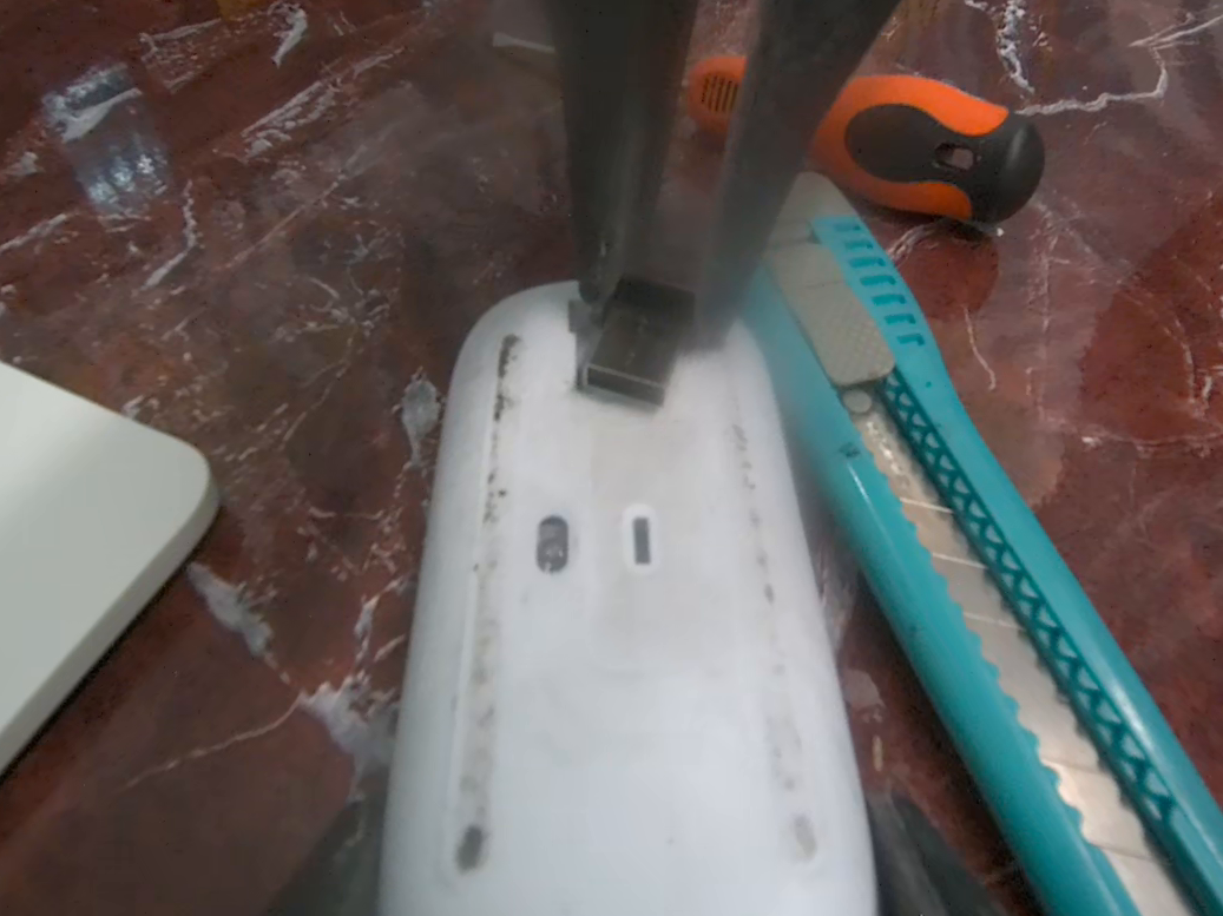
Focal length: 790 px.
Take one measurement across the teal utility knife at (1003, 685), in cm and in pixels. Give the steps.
Actual size ≈ 2.7 cm
Edges: (944, 721), (1104, 625)
Size in the image = √((1104 - 944)² + (721 - 625)²) = 187 px
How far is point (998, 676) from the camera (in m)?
0.107
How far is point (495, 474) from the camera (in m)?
0.107
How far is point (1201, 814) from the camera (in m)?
0.096
